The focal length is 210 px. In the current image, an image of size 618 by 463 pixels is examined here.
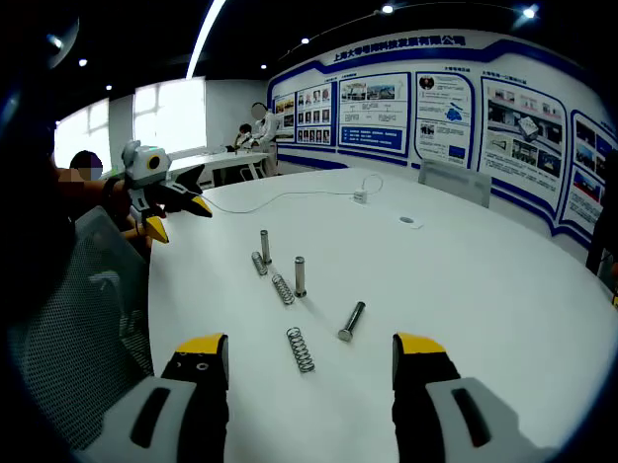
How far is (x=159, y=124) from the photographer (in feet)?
10.143

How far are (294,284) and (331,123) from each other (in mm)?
3169

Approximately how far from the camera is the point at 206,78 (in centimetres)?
322.4

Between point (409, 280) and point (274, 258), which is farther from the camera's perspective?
point (274, 258)

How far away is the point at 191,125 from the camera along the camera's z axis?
353.8 cm

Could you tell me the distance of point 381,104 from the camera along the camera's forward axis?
6.919 ft

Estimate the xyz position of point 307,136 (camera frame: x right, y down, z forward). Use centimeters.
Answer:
(-3.9, -172.3, 351.2)

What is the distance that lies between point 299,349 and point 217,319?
111 mm

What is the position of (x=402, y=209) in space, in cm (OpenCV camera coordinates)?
(28.7, -6.8, 59.2)

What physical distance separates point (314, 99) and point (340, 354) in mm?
3699

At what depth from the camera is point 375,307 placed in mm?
249

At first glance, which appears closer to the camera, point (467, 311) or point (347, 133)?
point (467, 311)

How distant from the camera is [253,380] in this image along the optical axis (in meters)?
0.158

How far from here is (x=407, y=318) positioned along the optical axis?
22.8cm

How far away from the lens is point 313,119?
3222 mm

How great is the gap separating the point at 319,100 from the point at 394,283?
11.430 ft

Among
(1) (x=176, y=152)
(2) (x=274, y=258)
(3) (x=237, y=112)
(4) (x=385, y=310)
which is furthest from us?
(3) (x=237, y=112)

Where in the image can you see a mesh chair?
(80, 321)
